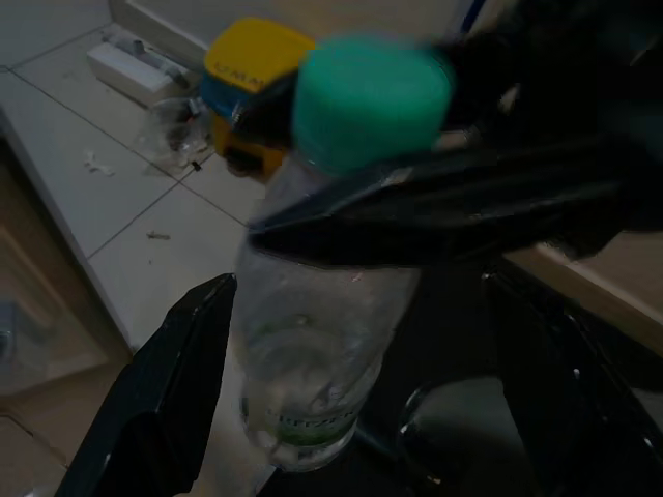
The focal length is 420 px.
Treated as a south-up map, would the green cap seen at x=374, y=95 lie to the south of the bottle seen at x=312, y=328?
yes
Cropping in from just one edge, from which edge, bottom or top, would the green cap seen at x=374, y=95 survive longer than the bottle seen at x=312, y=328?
bottom
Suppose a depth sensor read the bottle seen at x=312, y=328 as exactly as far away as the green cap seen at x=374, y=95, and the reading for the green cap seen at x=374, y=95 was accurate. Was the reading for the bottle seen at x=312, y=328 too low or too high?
too low
